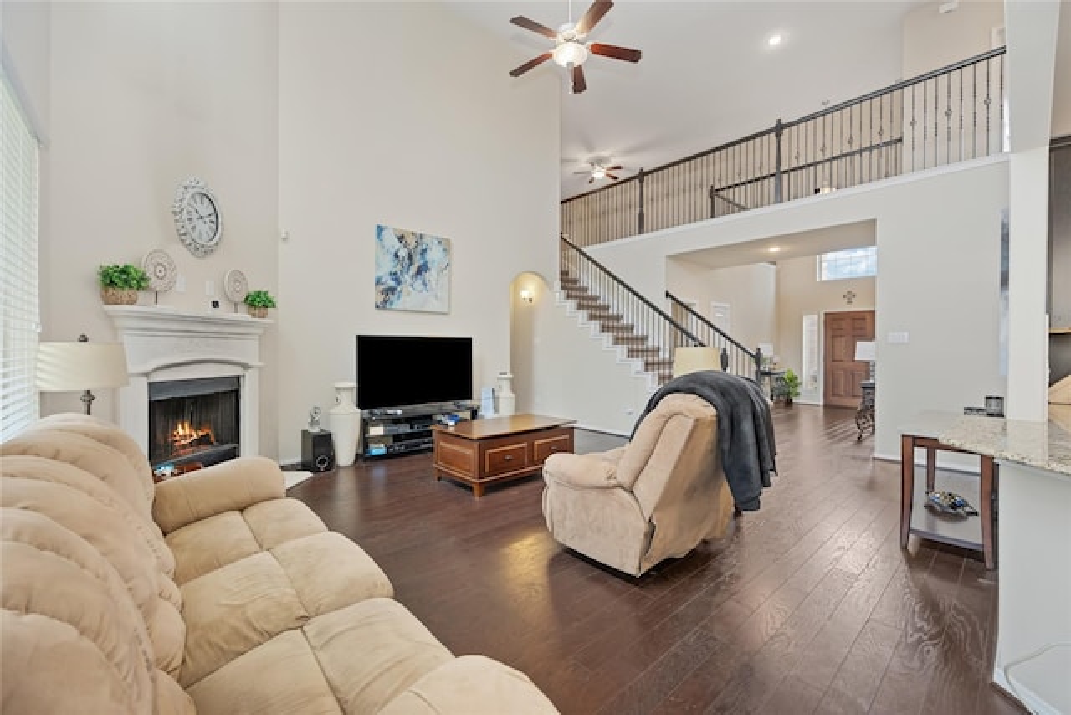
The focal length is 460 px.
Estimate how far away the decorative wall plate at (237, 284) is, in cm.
417.6
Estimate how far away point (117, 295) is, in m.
3.319
